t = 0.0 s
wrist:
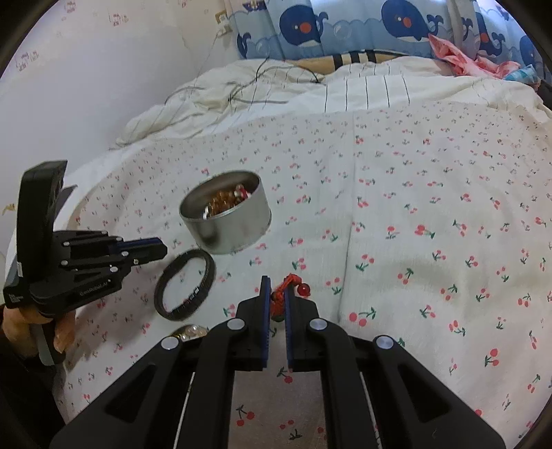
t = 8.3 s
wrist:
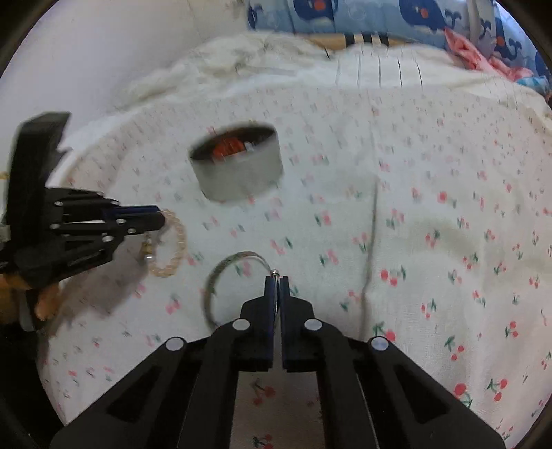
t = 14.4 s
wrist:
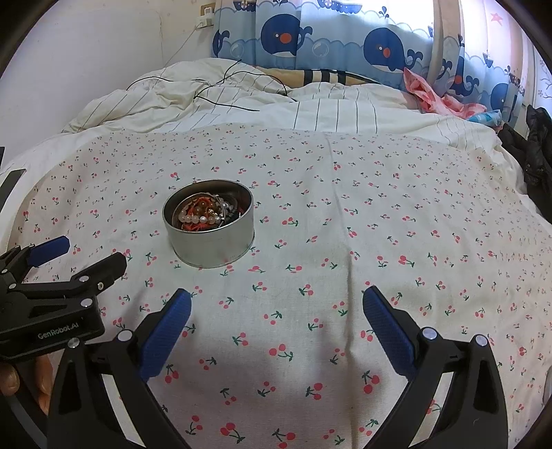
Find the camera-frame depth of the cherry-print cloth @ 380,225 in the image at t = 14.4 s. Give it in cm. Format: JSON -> {"estimate_cm": 23.0}
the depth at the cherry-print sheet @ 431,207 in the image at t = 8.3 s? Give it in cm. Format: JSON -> {"estimate_cm": 12.9}
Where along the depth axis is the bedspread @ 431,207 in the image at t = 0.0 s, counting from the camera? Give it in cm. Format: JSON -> {"estimate_cm": 15.8}
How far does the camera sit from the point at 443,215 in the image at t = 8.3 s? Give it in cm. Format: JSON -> {"estimate_cm": 12.3}
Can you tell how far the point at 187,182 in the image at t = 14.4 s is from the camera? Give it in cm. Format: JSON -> {"estimate_cm": 30.2}
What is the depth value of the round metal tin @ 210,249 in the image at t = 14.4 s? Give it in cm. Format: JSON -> {"estimate_cm": 18.9}
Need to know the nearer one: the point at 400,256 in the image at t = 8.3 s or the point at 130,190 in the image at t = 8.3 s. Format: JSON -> {"estimate": "point at 400,256 in the image at t = 8.3 s"}
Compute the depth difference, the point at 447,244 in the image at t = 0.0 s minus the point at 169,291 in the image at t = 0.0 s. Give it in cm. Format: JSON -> {"estimate_cm": -6.9}
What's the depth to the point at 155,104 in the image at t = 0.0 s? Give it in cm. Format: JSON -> {"estimate_cm": 69.7}
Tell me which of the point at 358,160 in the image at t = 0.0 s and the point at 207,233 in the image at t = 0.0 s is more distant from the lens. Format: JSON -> {"estimate": "point at 358,160 in the image at t = 0.0 s"}
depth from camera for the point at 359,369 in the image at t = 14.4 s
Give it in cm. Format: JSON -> {"estimate_cm": 12.3}
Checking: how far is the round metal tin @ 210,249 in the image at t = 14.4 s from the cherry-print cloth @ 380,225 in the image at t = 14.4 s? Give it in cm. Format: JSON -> {"estimate_cm": 18.8}
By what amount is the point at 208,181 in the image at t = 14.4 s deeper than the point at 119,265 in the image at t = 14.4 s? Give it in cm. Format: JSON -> {"estimate_cm": 12.0}
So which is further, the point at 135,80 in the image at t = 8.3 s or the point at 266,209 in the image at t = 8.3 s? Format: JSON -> {"estimate": "point at 135,80 in the image at t = 8.3 s"}
